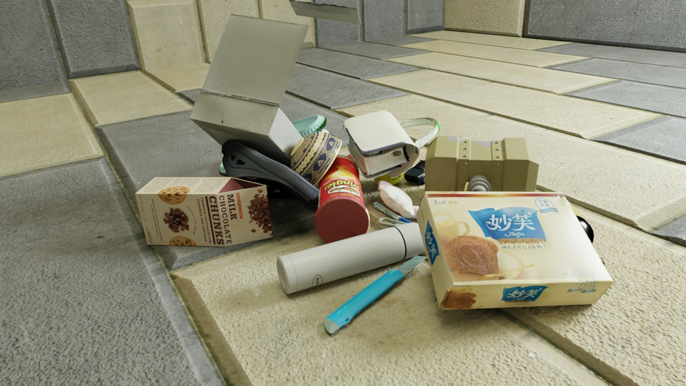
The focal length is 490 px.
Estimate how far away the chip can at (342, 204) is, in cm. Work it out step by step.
Edge pixels: (338, 155), (357, 236)
Real span across the line of sight ≈ 14.5 cm
Apparent span = √((357 - 338)² + (236 - 155)²) = 83 px
Depth = focal length × real span / apparent span = 490 × 14.5 / 83 = 85.6 cm
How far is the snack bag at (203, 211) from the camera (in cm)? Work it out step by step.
Edge pixels: (138, 209), (269, 209)
Real span across the line of sight ≈ 21.8 cm
Apparent span = 269 - 138 = 131 px
Depth = focal length × real span / apparent span = 490 × 21.8 / 131 = 81.5 cm
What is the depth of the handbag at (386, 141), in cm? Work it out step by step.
Edge pixels: (344, 128), (439, 128)
Real span across the line of sight ≈ 18.1 cm
Apparent span = 439 - 344 = 95 px
Depth = focal length × real span / apparent span = 490 × 18.1 / 95 = 93.4 cm
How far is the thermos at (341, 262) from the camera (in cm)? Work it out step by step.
Edge pixels: (278, 276), (421, 235)
Real span across the line of sight ≈ 21.4 cm
Apparent span = √((421 - 278)² + (276 - 235)²) = 149 px
Depth = focal length × real span / apparent span = 490 × 21.4 / 149 = 70.4 cm
